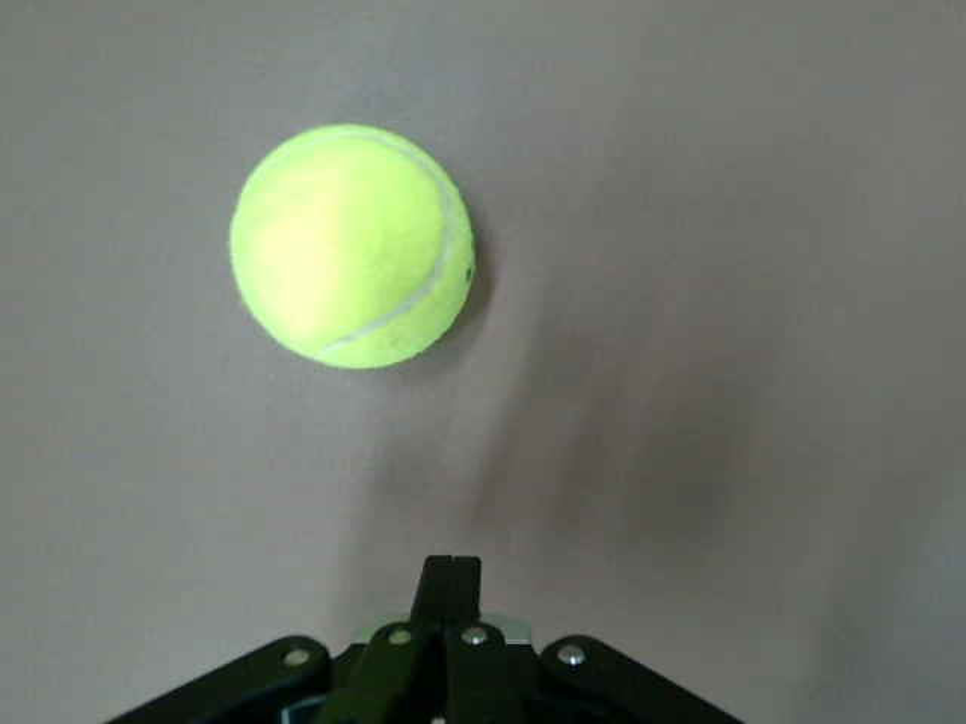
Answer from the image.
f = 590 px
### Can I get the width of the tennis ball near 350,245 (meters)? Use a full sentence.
The breadth of the tennis ball near 350,245 is about 0.061 m.

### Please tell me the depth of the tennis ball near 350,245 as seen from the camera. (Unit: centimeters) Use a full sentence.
Looking through the camera, the tennis ball near 350,245 is about 14.0 cm away.

